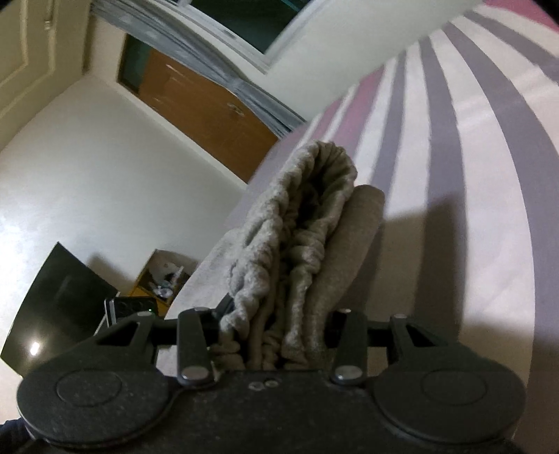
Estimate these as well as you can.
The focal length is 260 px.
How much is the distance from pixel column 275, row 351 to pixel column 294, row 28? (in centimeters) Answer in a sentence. The segment joining pixel column 275, row 351 and pixel column 294, row 28 has a length of 183 cm.
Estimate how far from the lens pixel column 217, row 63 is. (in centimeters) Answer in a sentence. The distance between the camera and pixel column 217, row 63 comes out to 153 cm.
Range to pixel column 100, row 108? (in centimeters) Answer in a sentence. The photo places pixel column 100, row 108 at a depth of 203 cm.
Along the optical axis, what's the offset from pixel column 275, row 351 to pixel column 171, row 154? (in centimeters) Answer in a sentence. The offset in depth of pixel column 171, row 154 relative to pixel column 275, row 351 is 232 cm.
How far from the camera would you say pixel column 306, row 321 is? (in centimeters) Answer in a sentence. The range from the camera to pixel column 306, row 321 is 9 cm.
